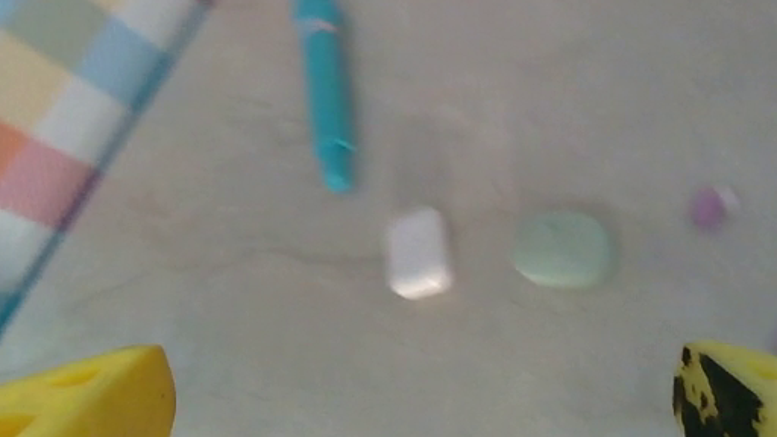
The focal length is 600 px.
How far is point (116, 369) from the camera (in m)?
0.079
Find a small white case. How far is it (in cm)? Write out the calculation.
Location: (416, 251)
Edges: (409, 212), (423, 296)
Span in the image = √((423 − 409)² + (296 − 212)²) = 85 px
True span ≈ 5.8 cm
Distance = focal length × true span ÷ span in the image = 600 × 5.8 ÷ 85 = 40.9 cm
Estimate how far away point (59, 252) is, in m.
0.670
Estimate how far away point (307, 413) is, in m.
0.404
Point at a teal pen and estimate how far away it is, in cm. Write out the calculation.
Location: (316, 8)
Edges: (306, 90), (348, 83)
Span in the image = √((348 − 306)² + (90 − 83)²) = 43 px
True span ≈ 3.7 cm
Distance = focal length × true span ÷ span in the image = 600 × 3.7 ÷ 43 = 51.6 cm
